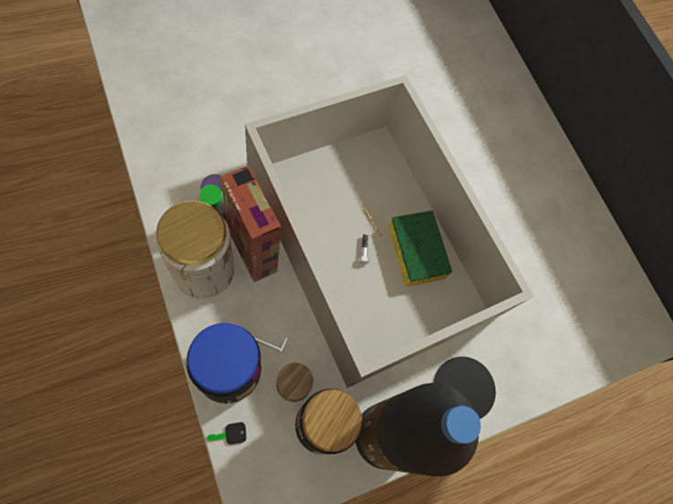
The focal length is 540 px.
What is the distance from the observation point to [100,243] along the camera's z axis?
1616 mm

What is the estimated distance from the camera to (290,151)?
85.1 centimetres

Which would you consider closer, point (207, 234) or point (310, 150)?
point (207, 234)

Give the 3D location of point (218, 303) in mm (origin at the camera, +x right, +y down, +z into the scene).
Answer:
(-170, 74, 776)

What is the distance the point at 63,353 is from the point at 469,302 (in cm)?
118.9

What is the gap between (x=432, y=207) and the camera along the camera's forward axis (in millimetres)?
866

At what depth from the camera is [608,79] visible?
33.17 inches

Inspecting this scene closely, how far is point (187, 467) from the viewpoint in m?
1.43

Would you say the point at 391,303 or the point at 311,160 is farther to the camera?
the point at 311,160

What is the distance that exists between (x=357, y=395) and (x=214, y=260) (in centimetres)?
28.0

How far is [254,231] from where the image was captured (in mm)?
634

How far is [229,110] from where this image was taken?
0.89 meters

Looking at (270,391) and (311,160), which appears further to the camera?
(311,160)

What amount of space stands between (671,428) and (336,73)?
4.970 feet

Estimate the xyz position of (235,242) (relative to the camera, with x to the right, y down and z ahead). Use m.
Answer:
(-0.148, -0.014, 0.790)

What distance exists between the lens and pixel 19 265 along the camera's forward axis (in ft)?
5.13

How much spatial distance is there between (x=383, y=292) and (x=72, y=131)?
1.38 metres
